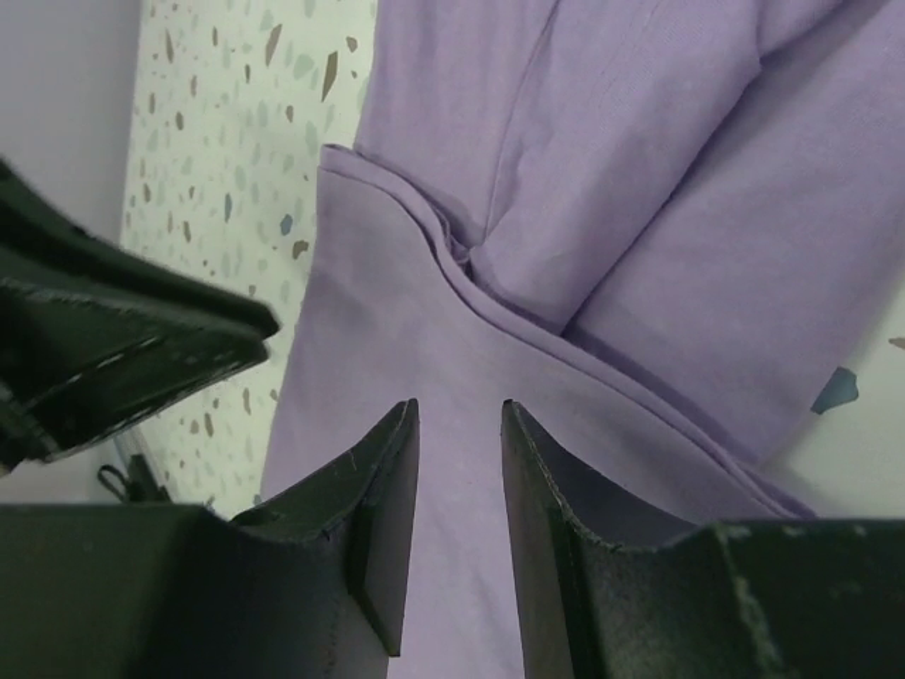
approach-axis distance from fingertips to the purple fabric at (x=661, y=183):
2.1 inches.
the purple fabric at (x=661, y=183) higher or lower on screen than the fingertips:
Higher.
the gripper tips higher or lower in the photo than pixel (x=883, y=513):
Higher.
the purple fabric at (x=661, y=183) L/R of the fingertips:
Right.
